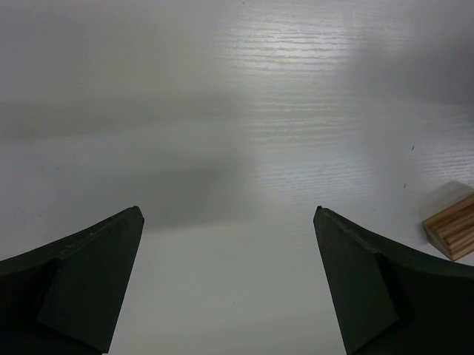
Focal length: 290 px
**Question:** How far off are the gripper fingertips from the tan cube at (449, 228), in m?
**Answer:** 0.217 m.

